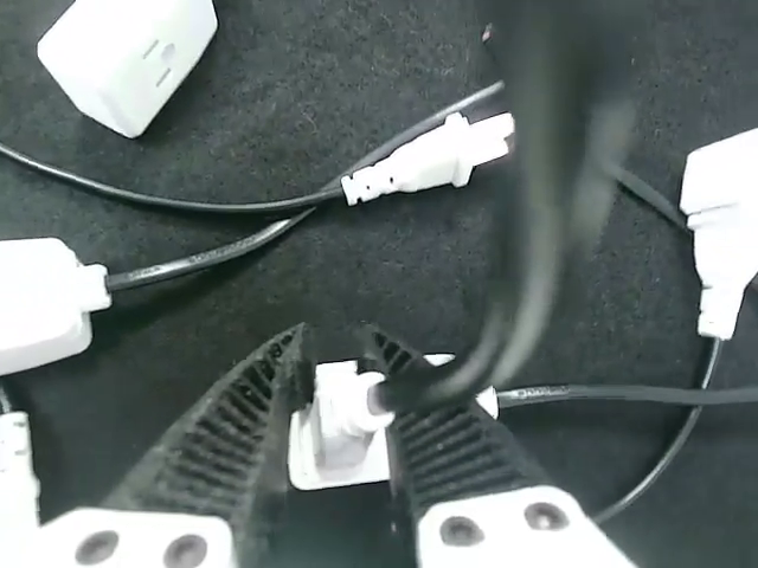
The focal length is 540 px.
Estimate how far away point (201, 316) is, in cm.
15.2
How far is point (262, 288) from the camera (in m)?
0.155
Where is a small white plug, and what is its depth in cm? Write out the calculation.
Position in the image: (443, 156)
Endpoints: (417, 137), (443, 183)
Apparent size = √((443 − 417)² + (183 − 137)²) = 53 px
Physical size ≈ 1.6 cm
Depth = focal length × physical size / apparent size = 540 × 1.6 / 53 = 16.3 cm
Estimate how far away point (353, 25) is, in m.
0.174
